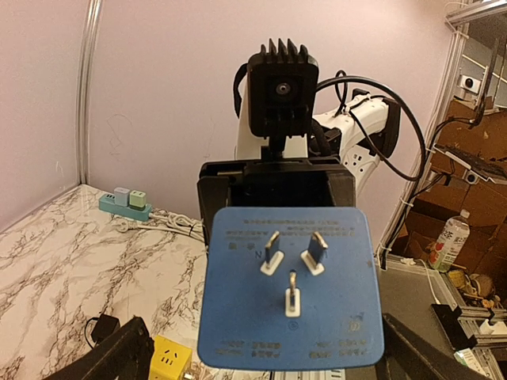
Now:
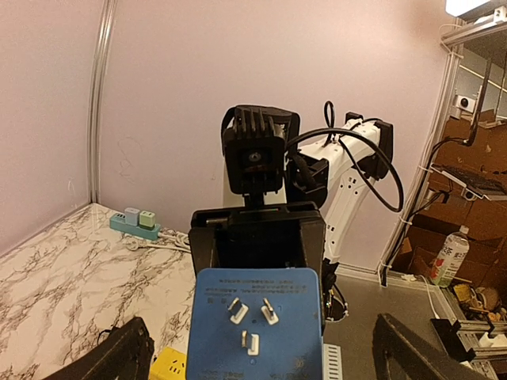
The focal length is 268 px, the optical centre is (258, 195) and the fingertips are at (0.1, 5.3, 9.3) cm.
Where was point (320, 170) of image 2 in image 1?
[333, 138]
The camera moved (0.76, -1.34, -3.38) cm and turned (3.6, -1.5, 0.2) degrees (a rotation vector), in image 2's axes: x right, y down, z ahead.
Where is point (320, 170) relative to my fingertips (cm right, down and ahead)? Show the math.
Match in image 1: (333, 138)
Lens distortion: too large to triangulate
Depth ≈ 32.5 cm
Right of the camera = (x − centre x) × depth ÷ focal length = (320 − 258) × 32.5 ÷ 268 = 7.5 cm
Down from the camera = (y − centre y) × depth ÷ focal length = (170 − 195) × 32.5 ÷ 268 = -3.0 cm
From the fingertips = (right, down, depth) − fingertips = (7.5, -3.0, 32.5) − (0.1, 5.3, 9.3) = (7.4, -8.3, 23.2) cm
Would closing now pinch that exact spot? no
